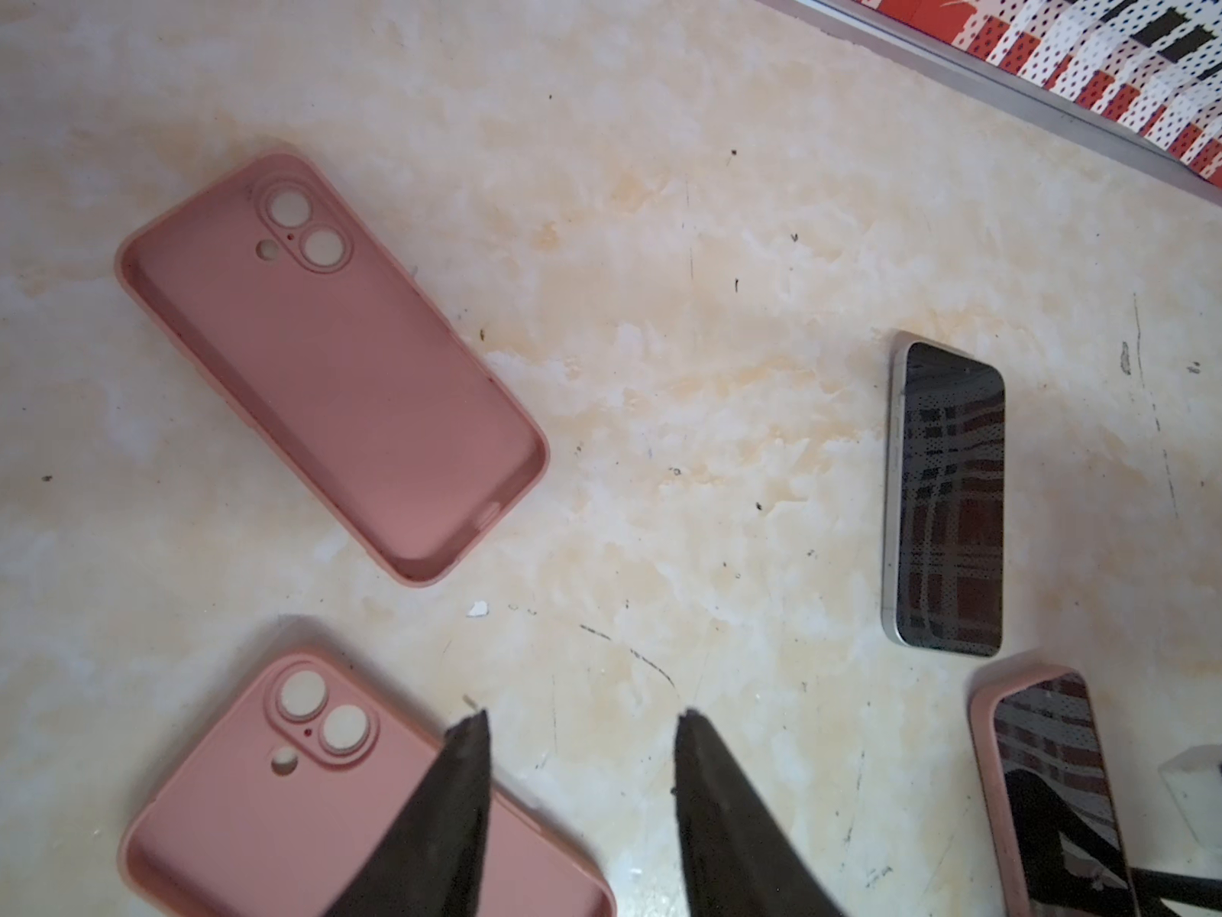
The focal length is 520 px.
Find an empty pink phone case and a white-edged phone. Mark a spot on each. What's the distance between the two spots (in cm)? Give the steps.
Empty pink phone case: pixel (330, 365), depth ≈ 19.0 cm
White-edged phone: pixel (951, 501), depth ≈ 26.4 cm
Offset in the image plane ≈ 28.6 cm
Depth offset = 26.4 - 19.0 = 7.4 cm
Straight-line distance = √(offset in the image plane² + depth offset²) = √(28.6² + 7.4²) = 29.5 cm
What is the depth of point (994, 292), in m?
0.31
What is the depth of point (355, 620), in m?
0.18
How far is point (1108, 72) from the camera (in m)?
0.39
